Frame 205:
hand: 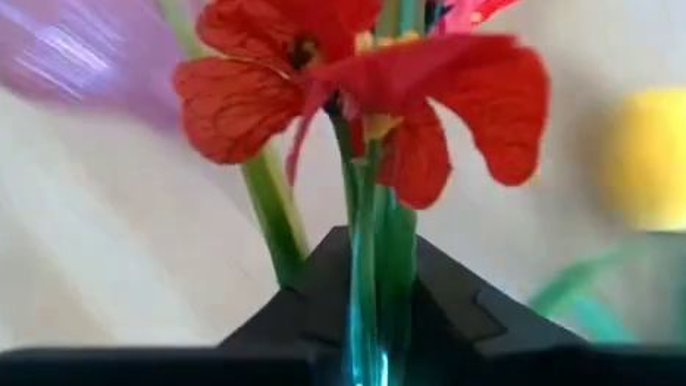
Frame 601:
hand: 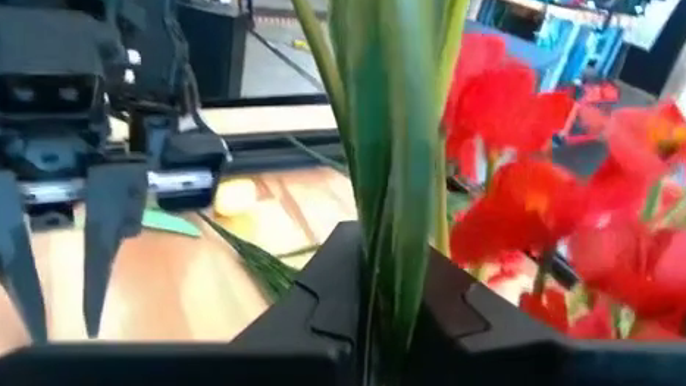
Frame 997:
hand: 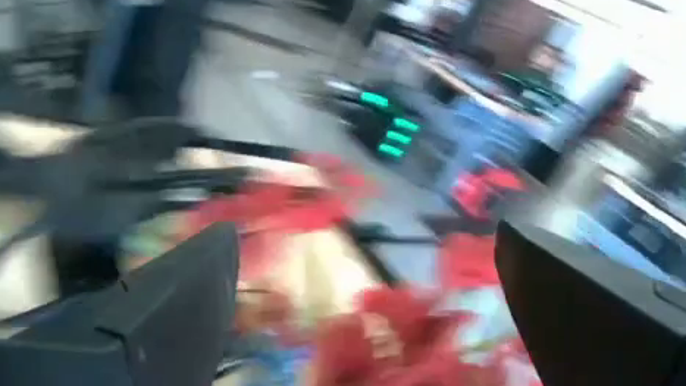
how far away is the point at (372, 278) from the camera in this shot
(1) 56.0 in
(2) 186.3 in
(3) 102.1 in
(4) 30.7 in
4
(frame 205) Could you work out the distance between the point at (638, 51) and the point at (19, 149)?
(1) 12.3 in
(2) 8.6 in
1
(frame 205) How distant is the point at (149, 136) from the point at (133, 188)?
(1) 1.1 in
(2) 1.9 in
1
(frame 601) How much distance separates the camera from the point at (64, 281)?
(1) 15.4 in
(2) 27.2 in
1
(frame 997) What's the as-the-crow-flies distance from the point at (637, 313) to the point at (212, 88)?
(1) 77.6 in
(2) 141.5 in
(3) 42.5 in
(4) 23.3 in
2
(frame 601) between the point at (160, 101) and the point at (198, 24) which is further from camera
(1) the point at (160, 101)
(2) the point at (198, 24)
2
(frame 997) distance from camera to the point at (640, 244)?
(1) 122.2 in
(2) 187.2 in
1
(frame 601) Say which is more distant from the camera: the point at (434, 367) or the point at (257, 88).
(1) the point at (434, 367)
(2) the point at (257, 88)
2
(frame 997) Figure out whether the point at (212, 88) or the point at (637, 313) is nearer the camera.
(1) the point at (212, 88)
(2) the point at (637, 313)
2
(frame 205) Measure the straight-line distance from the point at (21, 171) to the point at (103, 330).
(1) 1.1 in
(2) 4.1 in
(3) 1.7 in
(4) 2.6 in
2
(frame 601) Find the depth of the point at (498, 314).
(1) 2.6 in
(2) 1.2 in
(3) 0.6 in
1
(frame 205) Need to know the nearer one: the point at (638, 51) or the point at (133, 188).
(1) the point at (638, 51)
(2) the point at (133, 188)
1
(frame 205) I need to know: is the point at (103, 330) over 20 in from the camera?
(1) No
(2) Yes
1
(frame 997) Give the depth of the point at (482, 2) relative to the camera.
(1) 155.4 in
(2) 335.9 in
1
